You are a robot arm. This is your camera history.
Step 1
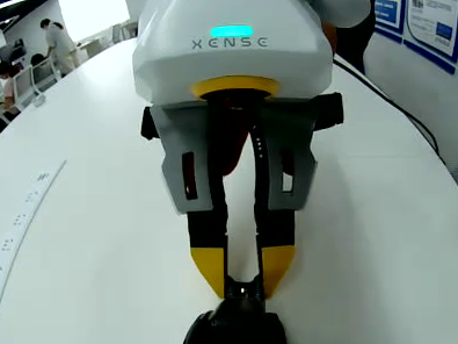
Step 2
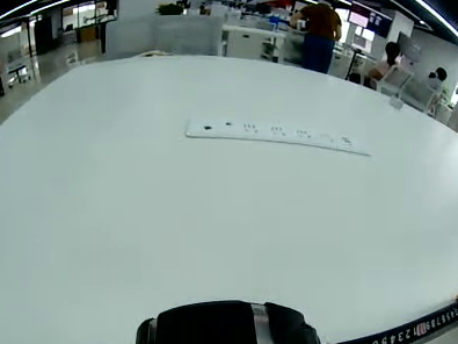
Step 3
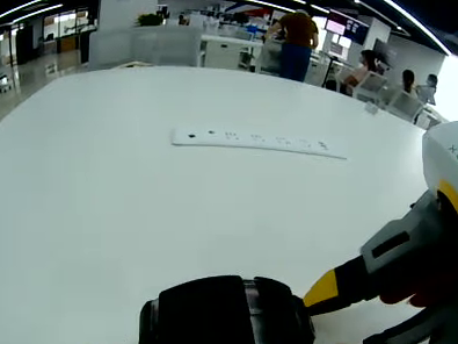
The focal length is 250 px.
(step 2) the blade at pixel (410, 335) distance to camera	5.0 in
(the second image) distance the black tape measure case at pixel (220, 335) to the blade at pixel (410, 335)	7.2 in
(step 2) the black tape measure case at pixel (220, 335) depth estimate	2.7 in
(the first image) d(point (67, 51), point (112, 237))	185.1 in
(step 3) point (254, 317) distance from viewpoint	3.0 in
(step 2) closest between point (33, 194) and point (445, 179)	point (33, 194)
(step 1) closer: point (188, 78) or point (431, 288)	point (188, 78)
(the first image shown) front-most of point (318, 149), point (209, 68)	point (209, 68)
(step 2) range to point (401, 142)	18.7 in
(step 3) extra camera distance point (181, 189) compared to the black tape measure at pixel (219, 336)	7.8 in
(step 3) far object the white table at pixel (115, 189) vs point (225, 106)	point (225, 106)
